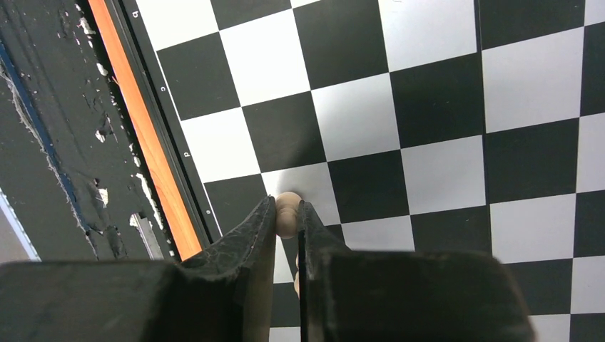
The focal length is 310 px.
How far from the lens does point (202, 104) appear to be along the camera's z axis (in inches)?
6.06

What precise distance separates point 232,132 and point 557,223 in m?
0.163

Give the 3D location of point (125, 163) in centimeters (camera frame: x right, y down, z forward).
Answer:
(-11.5, -0.4, 20.0)

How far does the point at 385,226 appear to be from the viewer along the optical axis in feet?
0.525

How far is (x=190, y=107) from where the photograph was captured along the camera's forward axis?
0.511 feet

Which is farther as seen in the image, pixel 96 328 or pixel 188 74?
pixel 188 74

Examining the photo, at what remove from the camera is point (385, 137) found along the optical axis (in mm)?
144

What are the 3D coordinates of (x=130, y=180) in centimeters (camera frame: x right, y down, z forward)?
(-11.3, 0.8, 20.5)

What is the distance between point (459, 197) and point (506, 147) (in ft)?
0.100

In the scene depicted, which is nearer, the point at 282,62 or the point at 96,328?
the point at 96,328

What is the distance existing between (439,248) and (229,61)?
0.141 m

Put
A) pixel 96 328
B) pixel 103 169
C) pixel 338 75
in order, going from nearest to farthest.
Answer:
1. pixel 96 328
2. pixel 338 75
3. pixel 103 169

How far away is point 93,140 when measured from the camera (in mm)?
198

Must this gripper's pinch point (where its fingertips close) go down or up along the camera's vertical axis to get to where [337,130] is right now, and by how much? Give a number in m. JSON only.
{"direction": "up", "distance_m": 0.037}

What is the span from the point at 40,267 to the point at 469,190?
0.157 m

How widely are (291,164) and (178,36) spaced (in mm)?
82

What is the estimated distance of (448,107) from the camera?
134 mm

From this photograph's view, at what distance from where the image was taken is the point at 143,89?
155 mm

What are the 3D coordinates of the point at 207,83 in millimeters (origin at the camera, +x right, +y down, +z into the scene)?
(-45, -42, 150)

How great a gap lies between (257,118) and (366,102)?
2.07 inches

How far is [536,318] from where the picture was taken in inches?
6.46

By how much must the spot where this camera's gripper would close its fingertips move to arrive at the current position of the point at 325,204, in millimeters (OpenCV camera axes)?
(20, 0, 12)

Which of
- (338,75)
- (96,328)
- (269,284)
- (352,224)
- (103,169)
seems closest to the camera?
(96,328)

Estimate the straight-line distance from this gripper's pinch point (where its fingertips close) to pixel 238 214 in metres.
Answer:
0.038

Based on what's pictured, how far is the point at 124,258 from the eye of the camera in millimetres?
230

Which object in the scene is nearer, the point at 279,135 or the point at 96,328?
the point at 96,328

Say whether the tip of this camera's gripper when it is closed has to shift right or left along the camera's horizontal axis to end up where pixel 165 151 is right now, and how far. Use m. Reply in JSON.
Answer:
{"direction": "left", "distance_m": 0.066}
